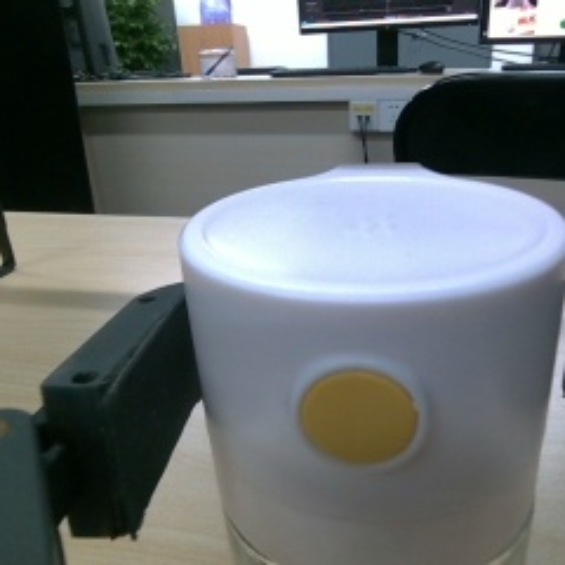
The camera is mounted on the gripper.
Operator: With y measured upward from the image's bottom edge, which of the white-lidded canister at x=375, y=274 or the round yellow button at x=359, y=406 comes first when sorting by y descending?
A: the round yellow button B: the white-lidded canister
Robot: B
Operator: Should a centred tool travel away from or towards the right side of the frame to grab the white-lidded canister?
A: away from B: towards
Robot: B
